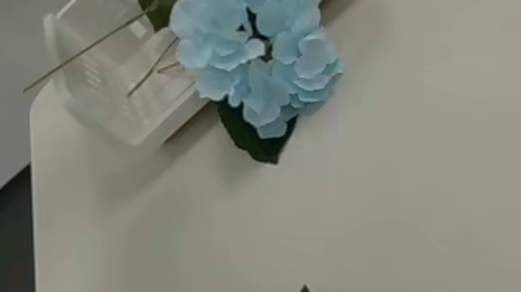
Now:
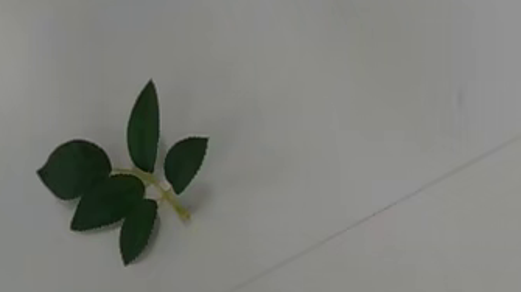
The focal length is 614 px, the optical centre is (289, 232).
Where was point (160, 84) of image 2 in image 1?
[315, 288]
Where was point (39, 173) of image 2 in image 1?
out of view
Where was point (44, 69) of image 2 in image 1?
[205, 277]
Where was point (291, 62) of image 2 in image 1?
[439, 249]
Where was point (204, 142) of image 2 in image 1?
out of view
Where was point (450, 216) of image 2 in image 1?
out of view
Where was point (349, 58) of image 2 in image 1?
[497, 238]
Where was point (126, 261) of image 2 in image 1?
out of view
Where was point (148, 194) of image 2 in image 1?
out of view
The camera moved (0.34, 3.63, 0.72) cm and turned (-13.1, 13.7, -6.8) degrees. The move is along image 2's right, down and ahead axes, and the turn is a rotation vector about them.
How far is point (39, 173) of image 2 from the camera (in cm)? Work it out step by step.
Same point in image 1: out of view, so can't triangulate
Estimated depth ~ 44.9 cm
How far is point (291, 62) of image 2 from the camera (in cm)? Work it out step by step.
Same point in image 1: (439, 249)
Lens distortion: small
Corrected for the turn = (439, 249) rotated by (13.1, -13.7, 6.8) degrees = (296, 117)
Parallax in y = 117 - 62 = 55 px
Pixels from centre = 117 - 232 = -115 px
Depth = (focal length * move down - pixels from centre * move ahead) / parallax = (614 * 3.63 - (-115) * 0.72) / 55 = (2228.82 - (-82.8)) / 55 = 2311.62 / 55 = 42.0 cm
